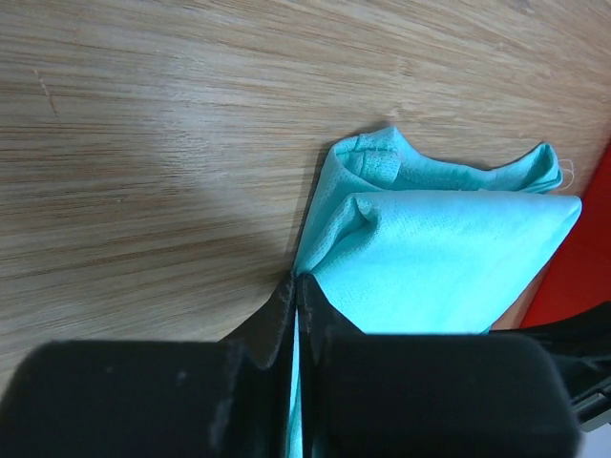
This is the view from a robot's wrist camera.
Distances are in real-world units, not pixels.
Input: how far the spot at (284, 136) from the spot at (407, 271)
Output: 91 mm
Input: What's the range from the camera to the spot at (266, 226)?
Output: 131 mm
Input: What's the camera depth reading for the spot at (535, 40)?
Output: 184 mm
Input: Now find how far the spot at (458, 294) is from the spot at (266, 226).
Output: 140 mm
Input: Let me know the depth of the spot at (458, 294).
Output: 219 mm
